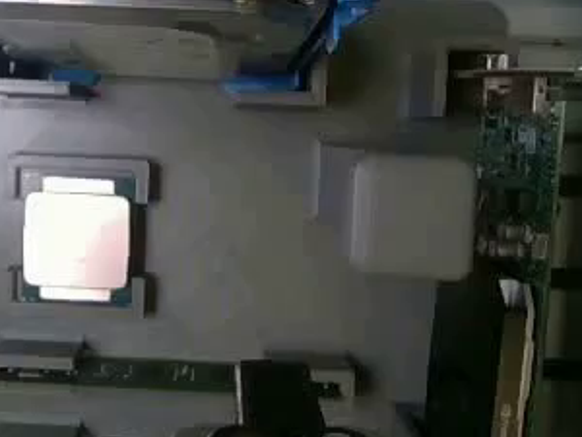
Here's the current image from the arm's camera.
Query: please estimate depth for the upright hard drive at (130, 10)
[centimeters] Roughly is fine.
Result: 17 cm from the camera.
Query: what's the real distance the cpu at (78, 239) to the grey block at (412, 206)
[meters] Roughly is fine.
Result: Somewhere around 0.16 m.
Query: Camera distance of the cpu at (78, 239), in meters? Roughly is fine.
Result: Depth: 0.30 m.
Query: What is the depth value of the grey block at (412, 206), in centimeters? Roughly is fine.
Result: Close to 18 cm.
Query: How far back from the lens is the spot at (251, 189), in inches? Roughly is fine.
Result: Close to 12 in.
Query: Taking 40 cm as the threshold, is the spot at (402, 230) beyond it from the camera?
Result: No.
